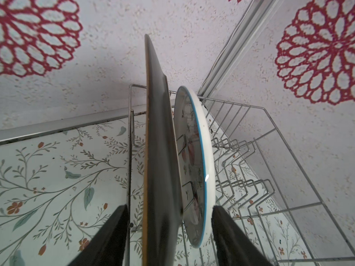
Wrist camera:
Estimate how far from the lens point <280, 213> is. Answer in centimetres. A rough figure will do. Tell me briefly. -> Its depth is about 38 centimetres.
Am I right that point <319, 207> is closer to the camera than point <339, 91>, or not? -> No.
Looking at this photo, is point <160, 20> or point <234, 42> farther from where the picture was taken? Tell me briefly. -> Point <234, 42>, it's more distant.
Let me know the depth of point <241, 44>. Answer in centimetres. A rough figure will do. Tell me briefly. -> Its depth is about 41 centimetres.
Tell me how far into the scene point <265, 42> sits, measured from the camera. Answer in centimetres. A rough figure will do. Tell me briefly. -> I'd say 38 centimetres.
